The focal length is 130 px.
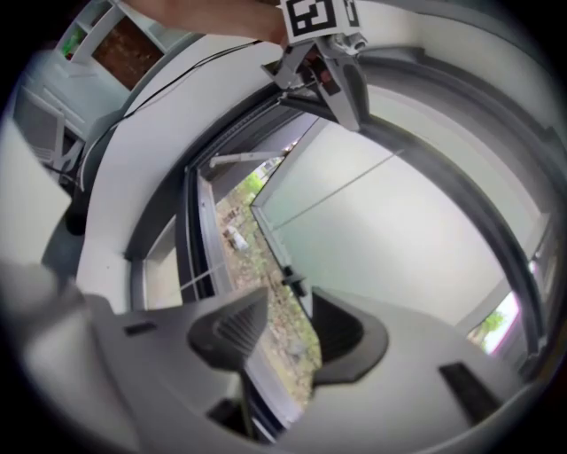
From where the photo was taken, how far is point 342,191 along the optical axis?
401 millimetres

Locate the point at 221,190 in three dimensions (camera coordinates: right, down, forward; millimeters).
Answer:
(-302, -154, 573)

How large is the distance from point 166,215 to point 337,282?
71.4 cm

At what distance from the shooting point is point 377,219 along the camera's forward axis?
0.330m

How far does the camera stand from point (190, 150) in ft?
1.167

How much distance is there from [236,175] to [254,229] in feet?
5.035

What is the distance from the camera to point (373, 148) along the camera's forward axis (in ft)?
1.137

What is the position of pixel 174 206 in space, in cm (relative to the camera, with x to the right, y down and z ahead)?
(-46.3, -7.2, 45.9)

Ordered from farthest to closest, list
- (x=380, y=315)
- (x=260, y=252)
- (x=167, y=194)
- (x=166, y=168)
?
(x=260, y=252)
(x=167, y=194)
(x=166, y=168)
(x=380, y=315)

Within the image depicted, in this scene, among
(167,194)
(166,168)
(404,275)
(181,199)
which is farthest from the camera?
(167,194)

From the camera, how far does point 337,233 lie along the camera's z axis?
395mm

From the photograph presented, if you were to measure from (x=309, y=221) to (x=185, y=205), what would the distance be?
14.74 inches

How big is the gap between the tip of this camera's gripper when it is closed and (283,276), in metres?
0.369

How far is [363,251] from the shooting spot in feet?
1.123

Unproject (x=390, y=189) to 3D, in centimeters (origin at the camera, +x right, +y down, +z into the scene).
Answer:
(29.2, -9.6, 31.4)

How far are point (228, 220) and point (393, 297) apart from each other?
7.551 ft

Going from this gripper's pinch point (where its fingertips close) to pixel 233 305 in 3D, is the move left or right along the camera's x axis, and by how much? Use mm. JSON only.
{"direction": "left", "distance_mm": 25}

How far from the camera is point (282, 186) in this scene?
1.867ft

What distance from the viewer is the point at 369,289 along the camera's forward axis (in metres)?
0.314

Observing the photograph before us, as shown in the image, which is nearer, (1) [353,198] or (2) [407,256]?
(2) [407,256]

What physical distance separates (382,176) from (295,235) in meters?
0.346

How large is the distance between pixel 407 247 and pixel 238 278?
5.595 ft

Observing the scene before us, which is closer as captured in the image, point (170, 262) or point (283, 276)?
point (283, 276)

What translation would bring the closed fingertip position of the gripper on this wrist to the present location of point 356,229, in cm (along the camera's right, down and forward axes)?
(21.2, -3.6, 25.6)

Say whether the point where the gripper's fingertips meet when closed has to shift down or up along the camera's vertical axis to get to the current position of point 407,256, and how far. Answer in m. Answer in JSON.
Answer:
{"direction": "down", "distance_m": 0.033}

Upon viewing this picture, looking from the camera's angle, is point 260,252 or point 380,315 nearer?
point 380,315

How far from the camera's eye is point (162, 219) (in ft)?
1.534
